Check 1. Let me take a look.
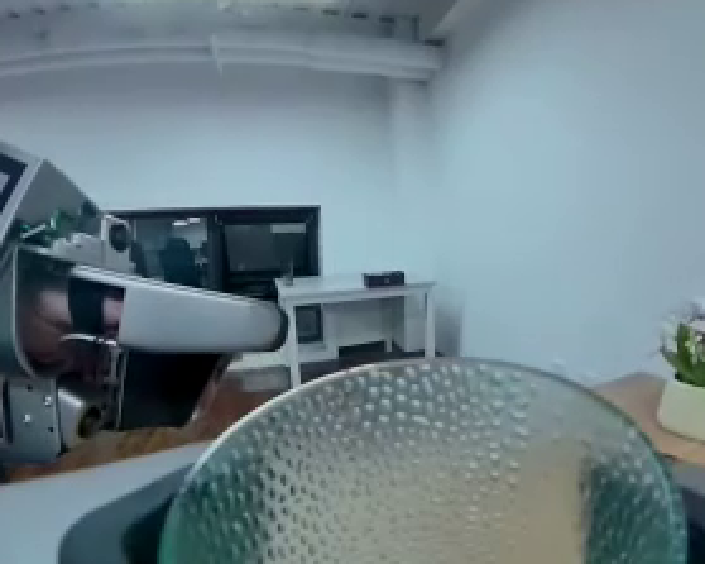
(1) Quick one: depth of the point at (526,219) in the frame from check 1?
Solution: ~5.8 ft
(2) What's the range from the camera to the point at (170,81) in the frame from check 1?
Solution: ~9.7 ft
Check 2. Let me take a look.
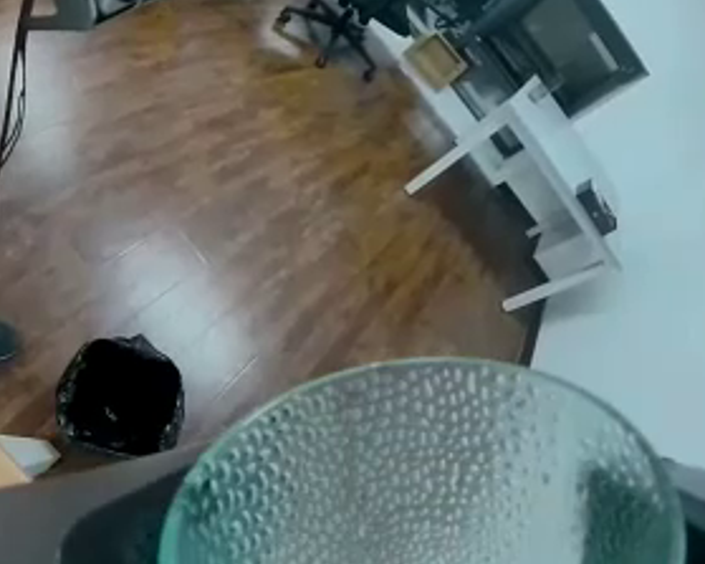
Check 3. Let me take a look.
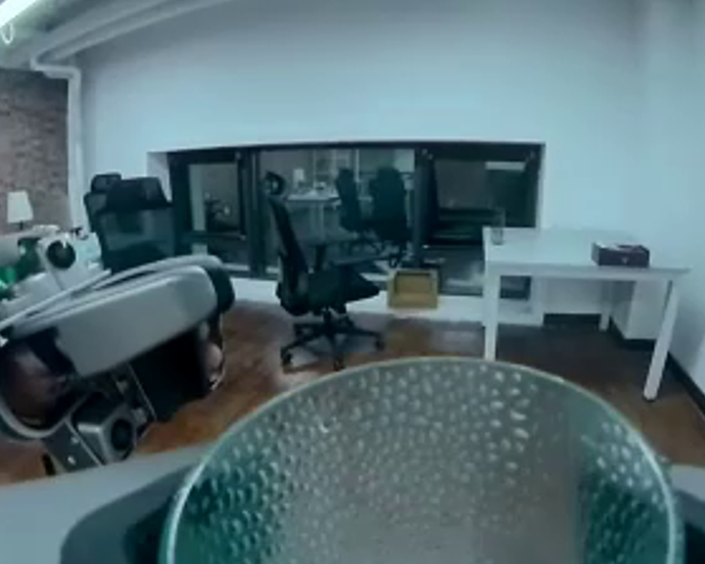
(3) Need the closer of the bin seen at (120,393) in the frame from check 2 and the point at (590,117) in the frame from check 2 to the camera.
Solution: The bin seen at (120,393) in the frame from check 2
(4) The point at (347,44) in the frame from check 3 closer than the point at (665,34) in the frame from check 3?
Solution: No
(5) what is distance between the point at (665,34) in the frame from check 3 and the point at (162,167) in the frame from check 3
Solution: ~14.6 ft
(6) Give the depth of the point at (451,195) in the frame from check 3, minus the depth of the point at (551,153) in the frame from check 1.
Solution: 5.1 ft
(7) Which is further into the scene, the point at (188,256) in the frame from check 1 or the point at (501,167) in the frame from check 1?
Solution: The point at (188,256) in the frame from check 1
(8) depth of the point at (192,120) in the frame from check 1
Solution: ~10.1 ft
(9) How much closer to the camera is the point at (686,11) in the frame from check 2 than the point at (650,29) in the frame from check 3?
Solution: 0.7 ft
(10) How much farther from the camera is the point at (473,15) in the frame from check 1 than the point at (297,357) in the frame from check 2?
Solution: 2.0 ft
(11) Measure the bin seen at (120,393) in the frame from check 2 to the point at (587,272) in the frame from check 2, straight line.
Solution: ~6.8 ft
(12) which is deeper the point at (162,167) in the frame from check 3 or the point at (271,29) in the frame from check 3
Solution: The point at (162,167) in the frame from check 3
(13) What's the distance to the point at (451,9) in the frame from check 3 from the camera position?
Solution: ~7.5 ft
